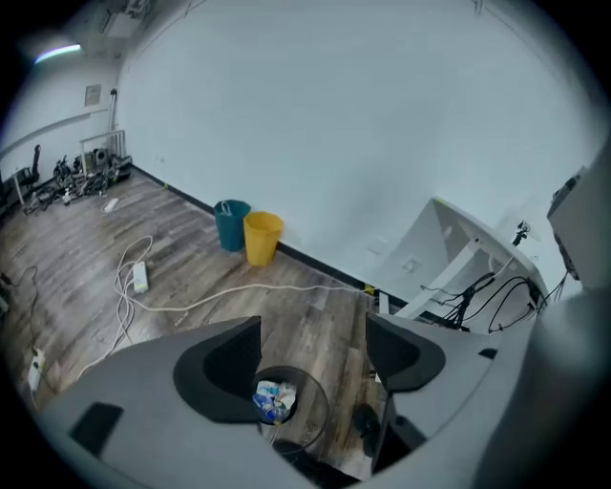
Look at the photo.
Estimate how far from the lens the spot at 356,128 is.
58.6 cm
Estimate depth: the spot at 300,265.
107.5 cm
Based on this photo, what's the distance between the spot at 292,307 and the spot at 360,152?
91.5 cm
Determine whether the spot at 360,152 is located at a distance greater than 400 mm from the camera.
yes
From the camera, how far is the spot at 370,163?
64.6 cm
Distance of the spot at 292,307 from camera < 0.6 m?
no
